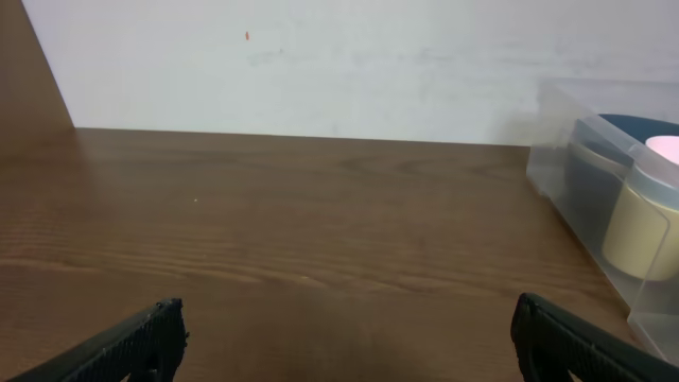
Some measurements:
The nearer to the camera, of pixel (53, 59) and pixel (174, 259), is pixel (174, 259).
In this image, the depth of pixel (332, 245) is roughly 36.9 centimeters.
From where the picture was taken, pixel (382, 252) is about 36.3 centimeters away.
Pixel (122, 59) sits 55.7 centimeters from the camera.
